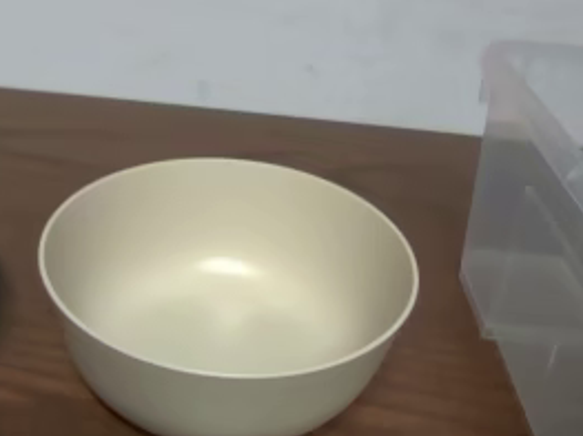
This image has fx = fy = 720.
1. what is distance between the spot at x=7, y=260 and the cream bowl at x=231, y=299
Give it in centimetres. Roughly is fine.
Around 13 cm, point to point.
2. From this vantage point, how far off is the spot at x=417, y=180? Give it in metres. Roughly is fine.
0.54 m or so.
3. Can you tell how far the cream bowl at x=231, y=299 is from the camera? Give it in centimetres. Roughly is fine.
39 cm from the camera.
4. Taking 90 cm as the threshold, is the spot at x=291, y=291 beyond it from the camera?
no
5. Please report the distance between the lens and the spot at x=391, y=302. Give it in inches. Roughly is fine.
13 in or so.
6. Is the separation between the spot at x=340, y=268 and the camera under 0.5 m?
yes
